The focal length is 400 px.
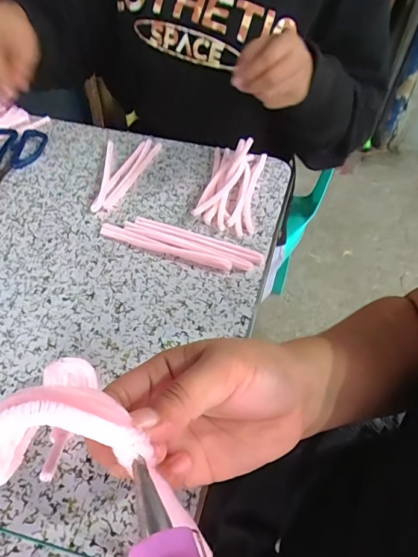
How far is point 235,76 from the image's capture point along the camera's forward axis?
38.6cm

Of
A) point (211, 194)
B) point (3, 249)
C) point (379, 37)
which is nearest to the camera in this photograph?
point (3, 249)

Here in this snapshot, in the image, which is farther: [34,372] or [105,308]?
[105,308]

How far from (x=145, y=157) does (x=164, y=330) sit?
0.266 meters

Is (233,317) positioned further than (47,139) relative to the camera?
No

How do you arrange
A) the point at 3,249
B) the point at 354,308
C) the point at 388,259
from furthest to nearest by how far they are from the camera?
the point at 388,259 → the point at 354,308 → the point at 3,249

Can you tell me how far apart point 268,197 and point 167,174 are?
12.8 centimetres

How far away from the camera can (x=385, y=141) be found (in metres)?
1.792

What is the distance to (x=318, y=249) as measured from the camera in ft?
4.514

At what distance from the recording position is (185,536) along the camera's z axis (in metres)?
0.112

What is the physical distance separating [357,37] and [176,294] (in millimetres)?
400

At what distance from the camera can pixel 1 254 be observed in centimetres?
40.2

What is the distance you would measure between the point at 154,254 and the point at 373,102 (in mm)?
434

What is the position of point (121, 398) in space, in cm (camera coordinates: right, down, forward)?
(-3.7, 5.2, 16.7)

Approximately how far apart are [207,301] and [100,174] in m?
0.231

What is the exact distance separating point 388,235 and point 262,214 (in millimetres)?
1131

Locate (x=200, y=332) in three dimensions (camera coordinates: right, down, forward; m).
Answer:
(-0.008, 0.048, 0.348)

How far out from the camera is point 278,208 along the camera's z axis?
465mm

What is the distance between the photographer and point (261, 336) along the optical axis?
1165mm

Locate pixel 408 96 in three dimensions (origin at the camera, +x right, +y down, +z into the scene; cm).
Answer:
(76.9, -70.0, 160.6)

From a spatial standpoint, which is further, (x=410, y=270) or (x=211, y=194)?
(x=410, y=270)

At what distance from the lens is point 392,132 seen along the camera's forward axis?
1744 millimetres

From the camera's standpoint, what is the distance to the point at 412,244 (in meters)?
1.421
